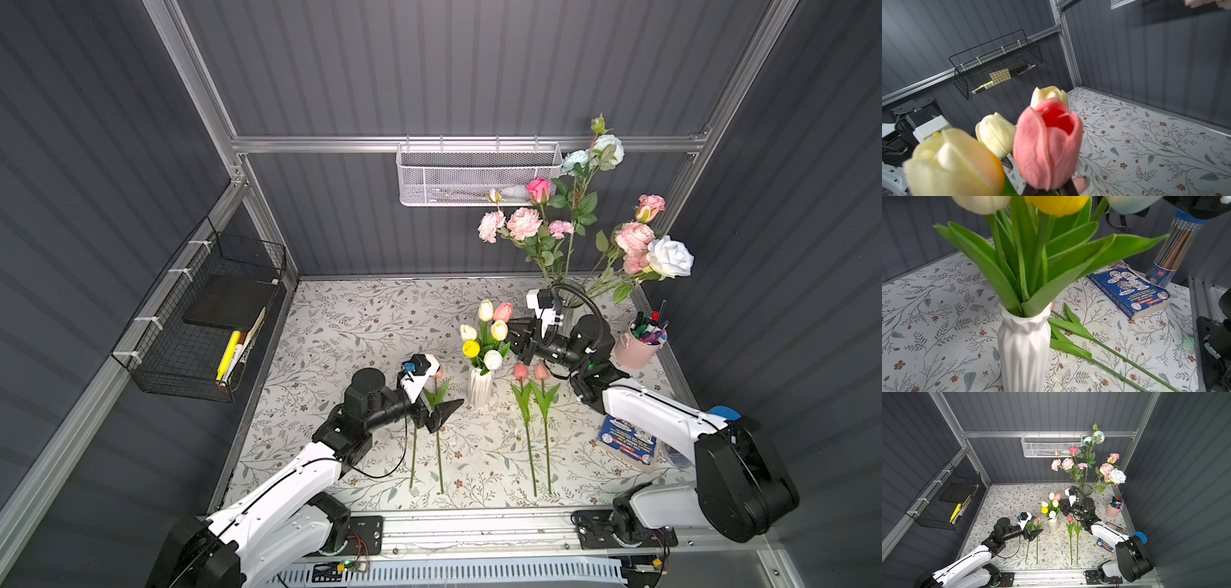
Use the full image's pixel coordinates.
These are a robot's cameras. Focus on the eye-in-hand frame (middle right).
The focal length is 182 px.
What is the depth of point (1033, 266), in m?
0.121
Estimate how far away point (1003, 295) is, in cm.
15.4
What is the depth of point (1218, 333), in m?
0.359
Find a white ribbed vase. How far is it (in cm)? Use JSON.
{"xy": [1023, 358], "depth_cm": 18.6}
